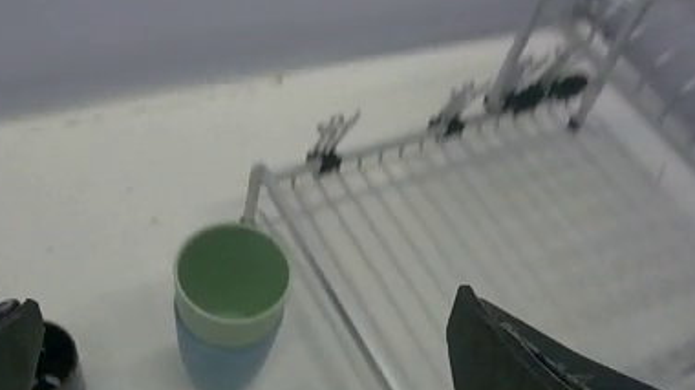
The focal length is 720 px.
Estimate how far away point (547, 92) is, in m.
0.722
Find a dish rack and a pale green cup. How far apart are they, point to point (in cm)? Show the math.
Dish rack: pixel (514, 198), depth ≈ 74.1 cm
Pale green cup: pixel (231, 266), depth ≈ 51.8 cm
Gap in the image plane ≈ 28.7 cm
Depth gap = 74.1 - 51.8 = 22.3 cm
Distance = √(gap in the image plane² + depth gap²) = √(28.7² + 22.3²) = 36.3 cm
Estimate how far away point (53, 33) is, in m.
0.706
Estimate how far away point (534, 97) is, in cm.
71.6
